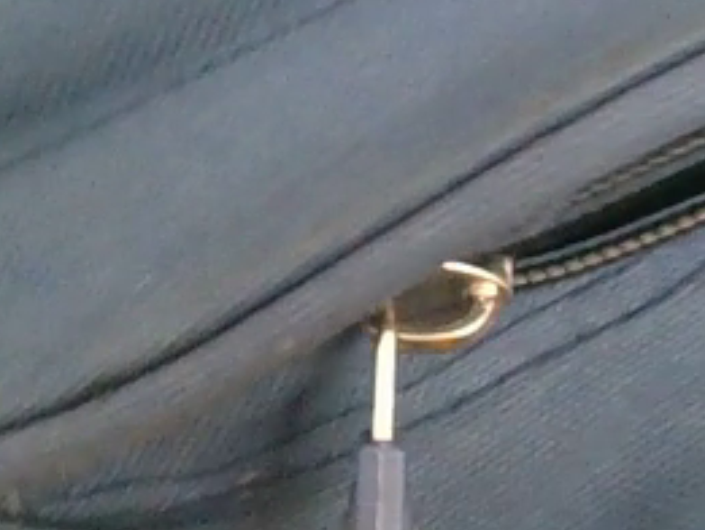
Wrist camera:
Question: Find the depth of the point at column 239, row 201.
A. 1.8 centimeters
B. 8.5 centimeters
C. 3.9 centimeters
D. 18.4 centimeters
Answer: B

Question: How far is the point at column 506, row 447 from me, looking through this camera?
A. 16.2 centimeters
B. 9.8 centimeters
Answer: B

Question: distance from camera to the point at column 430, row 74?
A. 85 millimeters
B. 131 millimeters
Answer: A

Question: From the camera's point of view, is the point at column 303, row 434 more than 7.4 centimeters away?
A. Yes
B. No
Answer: A

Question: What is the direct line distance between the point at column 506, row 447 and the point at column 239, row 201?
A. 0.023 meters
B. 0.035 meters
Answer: B

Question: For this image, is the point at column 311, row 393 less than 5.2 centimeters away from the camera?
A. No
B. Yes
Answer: A

